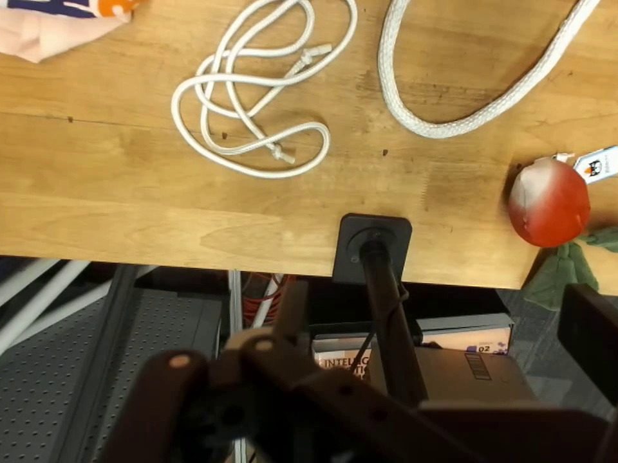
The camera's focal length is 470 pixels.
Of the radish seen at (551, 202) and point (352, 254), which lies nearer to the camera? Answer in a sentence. Comparing the radish seen at (551, 202) with point (352, 254), the nearer to the camera is the radish seen at (551, 202).
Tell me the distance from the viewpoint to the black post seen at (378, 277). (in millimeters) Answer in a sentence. The estimated depth of the black post seen at (378, 277) from the camera is 444 mm.
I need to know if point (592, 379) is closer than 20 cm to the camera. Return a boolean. true
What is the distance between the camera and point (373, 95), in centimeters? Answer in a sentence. In camera coordinates, point (373, 95) has a depth of 43.3 cm.
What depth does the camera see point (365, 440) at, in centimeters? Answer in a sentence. The z-distance from the camera to point (365, 440) is 7.8 cm.
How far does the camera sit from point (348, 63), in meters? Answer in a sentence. Point (348, 63) is at a depth of 0.420 m.
